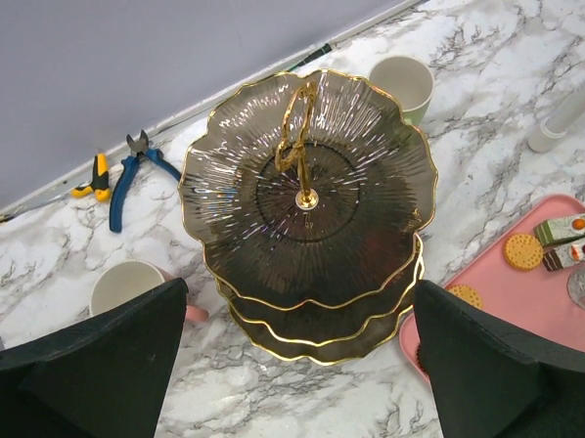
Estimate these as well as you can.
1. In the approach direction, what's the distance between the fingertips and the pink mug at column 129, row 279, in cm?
15.7
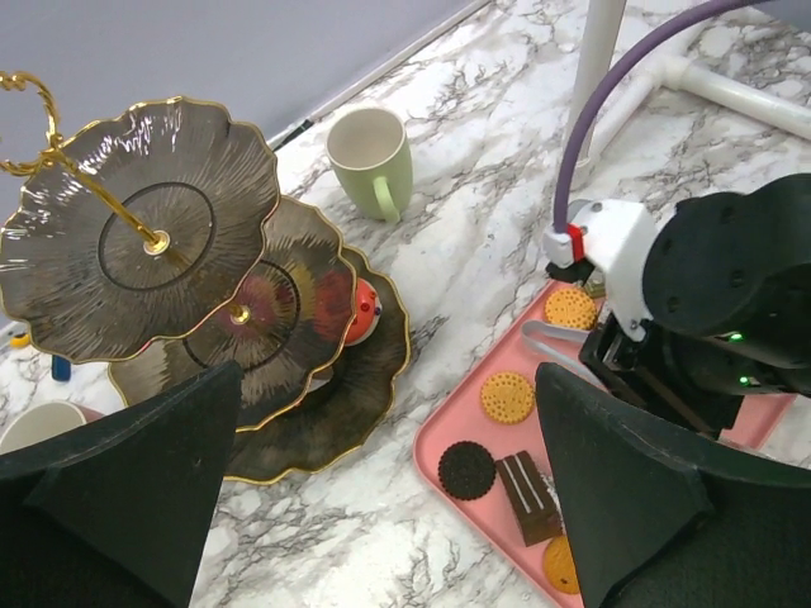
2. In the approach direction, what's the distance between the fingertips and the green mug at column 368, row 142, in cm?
39.1
